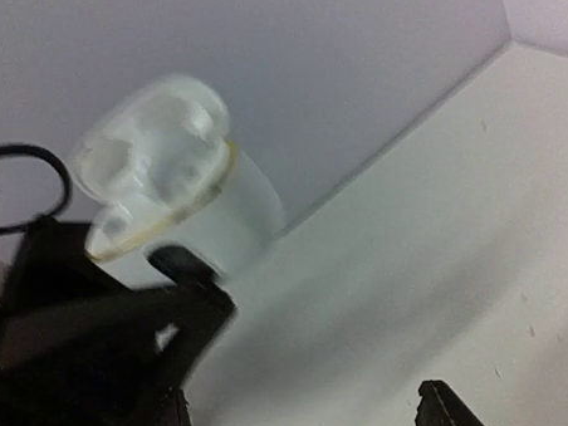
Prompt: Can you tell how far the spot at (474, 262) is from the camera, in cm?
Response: approx. 40.0 centimetres

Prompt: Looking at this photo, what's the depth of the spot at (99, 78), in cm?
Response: approx. 38.4 centimetres

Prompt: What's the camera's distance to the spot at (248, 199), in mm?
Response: approx. 97 millimetres

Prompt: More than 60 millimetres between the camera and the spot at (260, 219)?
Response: yes

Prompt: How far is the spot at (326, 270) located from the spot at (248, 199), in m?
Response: approx. 0.403 metres

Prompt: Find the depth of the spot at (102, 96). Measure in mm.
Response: approx. 392 millimetres

